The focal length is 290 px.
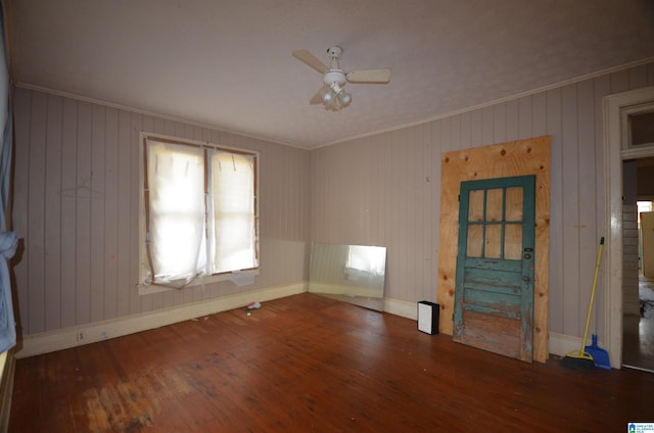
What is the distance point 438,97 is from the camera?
333 centimetres

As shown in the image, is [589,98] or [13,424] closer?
[13,424]

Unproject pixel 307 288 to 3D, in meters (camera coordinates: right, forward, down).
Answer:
(-0.39, 5.68, 1.41)

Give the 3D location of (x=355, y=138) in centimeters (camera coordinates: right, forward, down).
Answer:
(48, 500, -135)

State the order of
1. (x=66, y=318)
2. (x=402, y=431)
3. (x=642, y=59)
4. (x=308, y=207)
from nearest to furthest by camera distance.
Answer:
(x=402, y=431), (x=642, y=59), (x=66, y=318), (x=308, y=207)

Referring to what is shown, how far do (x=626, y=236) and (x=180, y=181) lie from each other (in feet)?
20.1

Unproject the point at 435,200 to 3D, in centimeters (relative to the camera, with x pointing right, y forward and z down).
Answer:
(149, 397, -22)

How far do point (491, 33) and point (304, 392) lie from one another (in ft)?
10.5

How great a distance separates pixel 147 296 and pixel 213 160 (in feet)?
6.77

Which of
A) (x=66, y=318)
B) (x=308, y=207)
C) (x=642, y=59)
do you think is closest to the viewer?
(x=642, y=59)

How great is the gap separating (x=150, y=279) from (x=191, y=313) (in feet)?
2.49

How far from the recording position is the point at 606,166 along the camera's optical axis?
2.77 metres

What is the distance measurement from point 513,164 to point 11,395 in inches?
203

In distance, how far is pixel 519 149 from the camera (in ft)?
10.6

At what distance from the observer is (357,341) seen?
3408 mm

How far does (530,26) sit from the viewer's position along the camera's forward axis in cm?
210

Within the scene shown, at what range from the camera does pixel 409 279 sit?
4238 mm

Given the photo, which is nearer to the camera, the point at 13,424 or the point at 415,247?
the point at 13,424

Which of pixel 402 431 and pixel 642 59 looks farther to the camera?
pixel 642 59

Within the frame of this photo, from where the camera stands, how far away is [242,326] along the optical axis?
388 cm

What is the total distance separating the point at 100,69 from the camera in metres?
2.70

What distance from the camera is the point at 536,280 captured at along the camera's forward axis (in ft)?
10.1

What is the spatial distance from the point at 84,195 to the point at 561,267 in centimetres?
531
